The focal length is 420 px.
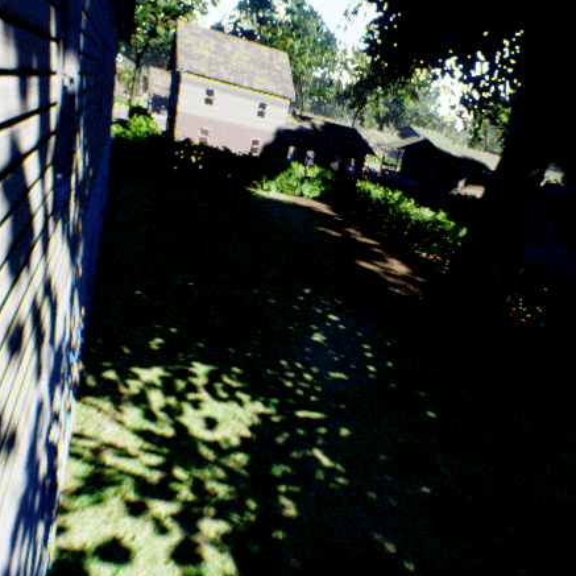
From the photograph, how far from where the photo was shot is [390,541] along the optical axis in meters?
6.35

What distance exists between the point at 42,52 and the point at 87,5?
2.38 metres

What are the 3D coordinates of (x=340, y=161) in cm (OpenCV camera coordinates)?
(585, -1387, 4490)

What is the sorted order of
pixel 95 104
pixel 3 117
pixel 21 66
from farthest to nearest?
pixel 95 104, pixel 21 66, pixel 3 117

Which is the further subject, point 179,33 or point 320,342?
point 179,33

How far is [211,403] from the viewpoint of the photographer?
8.33 m

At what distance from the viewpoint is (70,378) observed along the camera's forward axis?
18.9ft

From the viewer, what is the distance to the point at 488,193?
40.3ft

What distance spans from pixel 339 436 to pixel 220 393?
2.48 m

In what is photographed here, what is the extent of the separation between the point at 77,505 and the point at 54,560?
737mm

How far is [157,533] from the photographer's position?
19.2ft

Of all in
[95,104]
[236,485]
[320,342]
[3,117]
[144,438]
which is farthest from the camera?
[320,342]

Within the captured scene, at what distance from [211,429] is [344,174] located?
2624 centimetres

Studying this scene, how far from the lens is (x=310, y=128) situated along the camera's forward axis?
44.3 meters

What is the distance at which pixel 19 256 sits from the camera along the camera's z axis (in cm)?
189

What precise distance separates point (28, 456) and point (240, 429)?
214 inches

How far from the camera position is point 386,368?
427 inches

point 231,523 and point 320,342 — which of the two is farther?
point 320,342

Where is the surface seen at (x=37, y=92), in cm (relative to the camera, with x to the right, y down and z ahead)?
(-113, -89, 194)

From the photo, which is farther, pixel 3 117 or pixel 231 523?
pixel 231 523

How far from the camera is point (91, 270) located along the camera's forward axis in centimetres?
946

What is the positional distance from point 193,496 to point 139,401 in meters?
2.29

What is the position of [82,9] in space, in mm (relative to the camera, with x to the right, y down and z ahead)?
(-1647, -2249, 3381)
